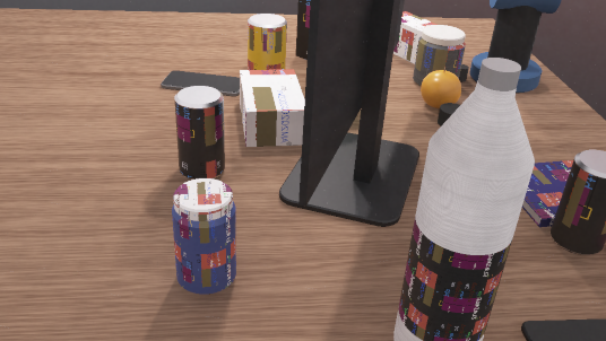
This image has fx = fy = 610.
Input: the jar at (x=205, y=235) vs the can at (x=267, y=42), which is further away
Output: can
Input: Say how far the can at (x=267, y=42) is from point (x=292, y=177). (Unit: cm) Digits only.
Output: 36.4
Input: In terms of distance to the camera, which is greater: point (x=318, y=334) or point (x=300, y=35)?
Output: point (x=300, y=35)
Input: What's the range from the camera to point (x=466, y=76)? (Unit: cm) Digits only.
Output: 121.6
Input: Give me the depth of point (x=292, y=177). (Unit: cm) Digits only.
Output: 87.2
